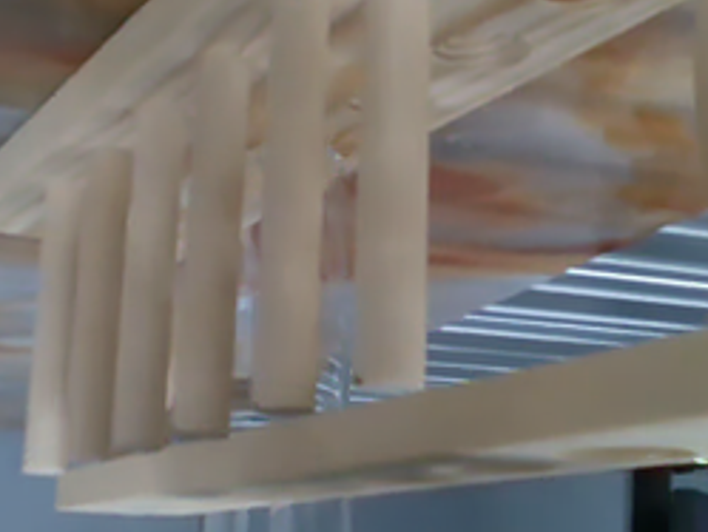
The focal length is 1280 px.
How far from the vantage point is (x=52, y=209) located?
301 mm

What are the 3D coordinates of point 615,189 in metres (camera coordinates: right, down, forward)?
(0.069, -0.020, 0.339)

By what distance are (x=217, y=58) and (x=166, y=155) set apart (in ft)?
0.11

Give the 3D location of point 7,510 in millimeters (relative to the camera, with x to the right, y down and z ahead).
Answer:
(-266, 187, 988)

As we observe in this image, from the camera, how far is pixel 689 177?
0.33 metres

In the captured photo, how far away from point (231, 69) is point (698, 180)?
0.15 m

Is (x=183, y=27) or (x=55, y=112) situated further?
(x=55, y=112)

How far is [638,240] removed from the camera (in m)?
0.39

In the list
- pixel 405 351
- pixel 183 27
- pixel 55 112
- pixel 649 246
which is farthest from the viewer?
pixel 649 246

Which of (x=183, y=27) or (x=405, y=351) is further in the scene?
(x=183, y=27)

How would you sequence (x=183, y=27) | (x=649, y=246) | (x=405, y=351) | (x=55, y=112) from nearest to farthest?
(x=405, y=351) < (x=183, y=27) < (x=55, y=112) < (x=649, y=246)

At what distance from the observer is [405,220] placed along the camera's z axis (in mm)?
161

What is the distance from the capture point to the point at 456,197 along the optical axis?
34.7cm

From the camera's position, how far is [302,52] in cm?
20.5

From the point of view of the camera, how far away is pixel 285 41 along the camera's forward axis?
8.12 inches

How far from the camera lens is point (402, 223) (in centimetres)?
16.0

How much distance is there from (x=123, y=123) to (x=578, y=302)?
258 millimetres

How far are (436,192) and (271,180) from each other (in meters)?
0.14

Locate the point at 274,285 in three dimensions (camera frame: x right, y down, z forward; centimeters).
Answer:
(-1.2, 0.3, 18.8)

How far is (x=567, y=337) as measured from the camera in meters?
0.54

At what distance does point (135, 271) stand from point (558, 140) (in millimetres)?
110

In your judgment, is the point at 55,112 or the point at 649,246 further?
the point at 649,246

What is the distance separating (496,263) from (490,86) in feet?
0.60
